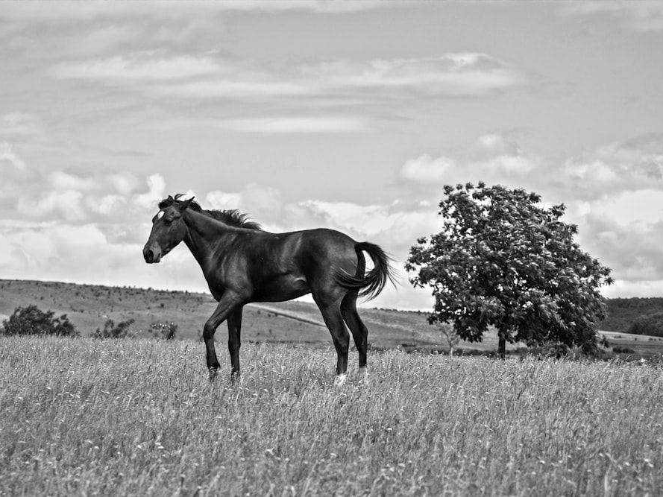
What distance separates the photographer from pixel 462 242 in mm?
42822

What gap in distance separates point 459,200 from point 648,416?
109 ft

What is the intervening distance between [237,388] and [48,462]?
16.6ft

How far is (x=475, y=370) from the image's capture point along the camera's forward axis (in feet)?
52.4

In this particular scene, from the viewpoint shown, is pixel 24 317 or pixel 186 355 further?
pixel 24 317

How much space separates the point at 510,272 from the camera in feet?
137

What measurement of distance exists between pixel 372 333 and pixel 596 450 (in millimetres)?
69071

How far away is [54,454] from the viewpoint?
863cm

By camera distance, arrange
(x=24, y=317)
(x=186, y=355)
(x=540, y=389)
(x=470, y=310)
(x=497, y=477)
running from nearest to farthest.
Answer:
(x=497, y=477) → (x=540, y=389) → (x=186, y=355) → (x=470, y=310) → (x=24, y=317)

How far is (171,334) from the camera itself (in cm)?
4404

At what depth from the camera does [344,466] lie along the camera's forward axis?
8101 millimetres

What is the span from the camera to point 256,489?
7295 millimetres

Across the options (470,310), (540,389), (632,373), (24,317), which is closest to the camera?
(540,389)

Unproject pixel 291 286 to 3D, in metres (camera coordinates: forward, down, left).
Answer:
(14.12, 0.63, 0.65)

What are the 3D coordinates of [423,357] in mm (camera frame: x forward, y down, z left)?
(20997, 2684, -2279)

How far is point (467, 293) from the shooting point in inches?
1596

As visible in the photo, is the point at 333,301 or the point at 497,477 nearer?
the point at 497,477

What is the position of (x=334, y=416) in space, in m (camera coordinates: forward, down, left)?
(10.21, 2.01, -0.04)

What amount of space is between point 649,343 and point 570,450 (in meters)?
75.1

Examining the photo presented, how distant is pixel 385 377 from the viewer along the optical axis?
14313 mm

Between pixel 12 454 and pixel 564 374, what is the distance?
10.2 m

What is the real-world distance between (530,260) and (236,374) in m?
29.7
